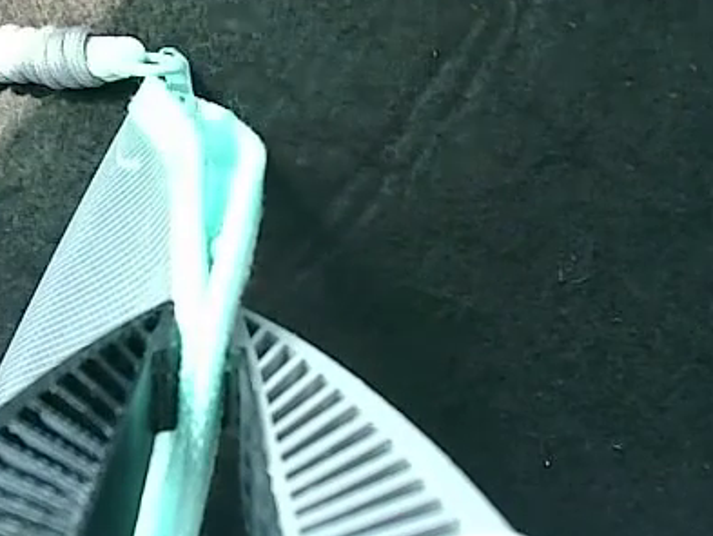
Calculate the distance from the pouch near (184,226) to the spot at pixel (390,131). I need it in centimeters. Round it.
My estimate is 10 centimeters.

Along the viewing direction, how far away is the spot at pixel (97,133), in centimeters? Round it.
Close to 22 centimeters.

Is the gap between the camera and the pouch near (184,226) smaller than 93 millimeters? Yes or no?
No

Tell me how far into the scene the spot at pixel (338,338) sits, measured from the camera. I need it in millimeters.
It's roughly 226 millimeters from the lens.

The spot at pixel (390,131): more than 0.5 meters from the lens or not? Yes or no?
No

